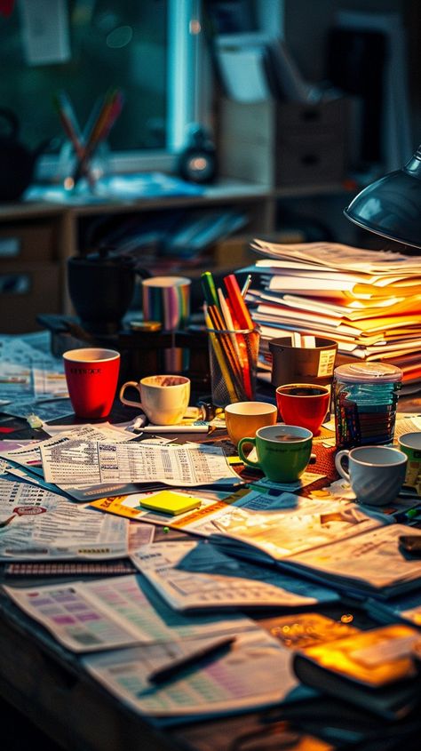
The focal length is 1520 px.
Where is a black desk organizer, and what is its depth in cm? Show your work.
Position in the image: (136, 348)
Edges: (38, 322), (207, 363)
Size in pixels = √((207 − 38)² + (363 − 322)²) = 174 px
True size ≈ 28.0 cm
Distance = focal length × true size ÷ size in pixels = 1520 × 28.0 ÷ 174 = 244.6 cm
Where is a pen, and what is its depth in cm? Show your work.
Position in the image: (188, 659)
Edges: (148, 680), (234, 636)
Size in pixels = √((234 − 148)² + (680 − 636)²) = 97 px
True size ≈ 10.3 cm
Distance = focal length × true size ÷ size in pixels = 1520 × 10.3 ÷ 97 = 161.4 cm
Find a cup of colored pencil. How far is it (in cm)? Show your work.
Position in the image: (230, 342)
Edges: (225, 276), (237, 401)
Size in pixels = √((237 − 225)² + (401 − 276)²) = 126 px
True size ≈ 19.0 cm
Distance = focal length × true size ÷ size in pixels = 1520 × 19.0 ÷ 126 = 229.2 cm
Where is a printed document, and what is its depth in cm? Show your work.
Position in the image: (202, 681)
Edges: (99, 681), (312, 691)
Size in pixels = √((312 − 99)² + (691 − 681)²) = 213 px
True size ≈ 22.6 cm
Distance = focal length × true size ÷ size in pixels = 1520 × 22.6 ÷ 213 = 161.3 cm
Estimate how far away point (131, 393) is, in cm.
243.4
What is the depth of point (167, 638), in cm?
167.0
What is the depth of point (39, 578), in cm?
180.1
